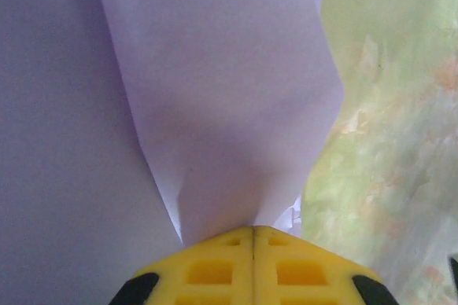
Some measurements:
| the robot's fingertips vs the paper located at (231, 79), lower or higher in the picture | lower |
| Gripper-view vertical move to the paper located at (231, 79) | up |
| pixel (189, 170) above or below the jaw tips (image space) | above |
